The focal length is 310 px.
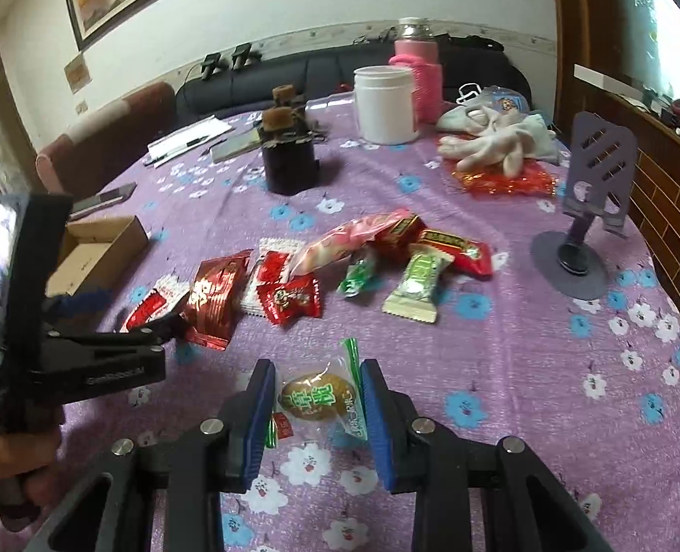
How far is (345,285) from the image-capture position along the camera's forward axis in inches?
7.97

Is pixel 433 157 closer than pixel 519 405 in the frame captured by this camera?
No

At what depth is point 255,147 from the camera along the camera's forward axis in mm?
457

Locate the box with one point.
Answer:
[96,251]

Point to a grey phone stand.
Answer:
[587, 192]

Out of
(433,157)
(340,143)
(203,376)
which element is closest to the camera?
(203,376)

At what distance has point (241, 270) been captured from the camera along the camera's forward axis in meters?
0.219

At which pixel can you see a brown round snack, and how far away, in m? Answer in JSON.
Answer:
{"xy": [319, 395], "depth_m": 0.110}

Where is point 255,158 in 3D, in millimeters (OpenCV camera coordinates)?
(-126, -180, 427)

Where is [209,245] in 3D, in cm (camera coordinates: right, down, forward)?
(-12.7, -3.1, 27.8)

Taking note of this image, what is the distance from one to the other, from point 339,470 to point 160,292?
0.656ft

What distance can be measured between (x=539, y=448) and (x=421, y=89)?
0.467 m

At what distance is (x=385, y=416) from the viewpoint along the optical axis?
8.2cm

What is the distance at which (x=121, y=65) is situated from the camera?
1.327 m

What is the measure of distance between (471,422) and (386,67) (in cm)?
44.1

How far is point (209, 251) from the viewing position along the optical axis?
27.1 cm

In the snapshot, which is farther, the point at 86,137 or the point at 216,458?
the point at 86,137

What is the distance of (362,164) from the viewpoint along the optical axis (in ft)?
1.057

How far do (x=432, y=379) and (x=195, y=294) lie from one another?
6.71 inches

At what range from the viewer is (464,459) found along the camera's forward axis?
6.1 cm
